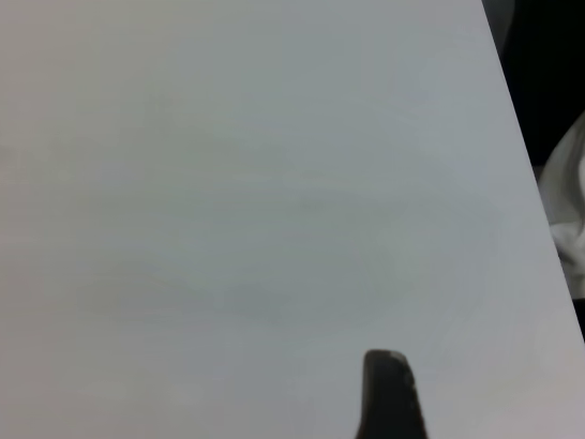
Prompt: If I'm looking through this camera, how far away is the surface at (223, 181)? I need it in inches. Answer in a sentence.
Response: It's 21.5 in away.

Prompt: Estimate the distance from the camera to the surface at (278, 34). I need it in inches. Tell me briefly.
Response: Maybe 25.0 in.

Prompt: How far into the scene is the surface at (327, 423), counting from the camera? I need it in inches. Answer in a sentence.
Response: The depth is 17.9 in.

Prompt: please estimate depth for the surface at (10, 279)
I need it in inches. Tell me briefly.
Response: 19.0 in from the camera.

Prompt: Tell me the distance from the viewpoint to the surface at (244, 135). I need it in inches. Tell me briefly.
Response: Roughly 22.5 in from the viewpoint.

